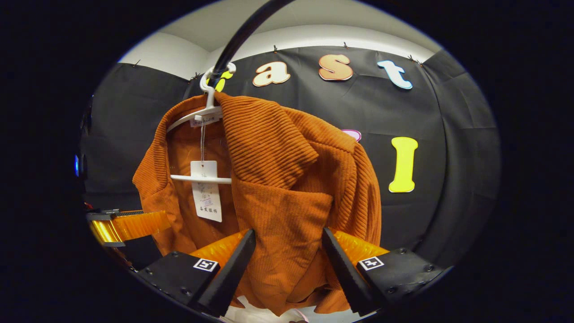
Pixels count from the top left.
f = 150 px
Operator: Say which is nearer to the lens: the spot at pixel x=406, y=128 or the spot at pixel x=287, y=168.
Robot: The spot at pixel x=287, y=168 is nearer.
Operator: In this image, which is closer: the spot at pixel x=391, y=121 or the spot at pixel x=320, y=190?
Robot: The spot at pixel x=320, y=190, by the look of it.
Operator: Quick one: depth of the spot at pixel x=232, y=101? (in cm)
Robot: 12.7 cm.
